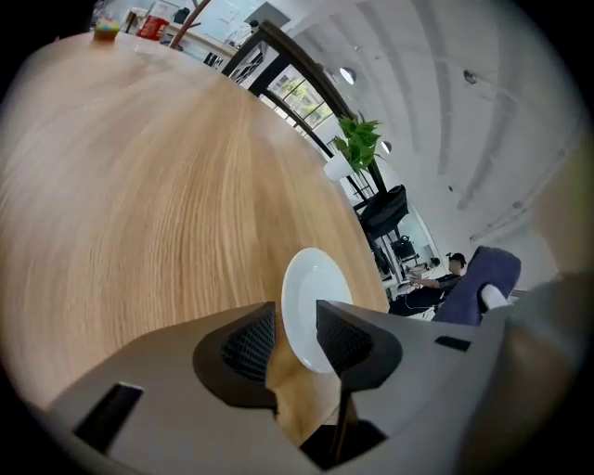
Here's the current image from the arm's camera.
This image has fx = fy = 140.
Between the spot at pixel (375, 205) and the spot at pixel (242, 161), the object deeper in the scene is the spot at pixel (375, 205).
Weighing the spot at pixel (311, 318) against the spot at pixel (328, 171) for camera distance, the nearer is the spot at pixel (311, 318).
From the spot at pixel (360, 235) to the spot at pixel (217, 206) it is 0.523 metres.
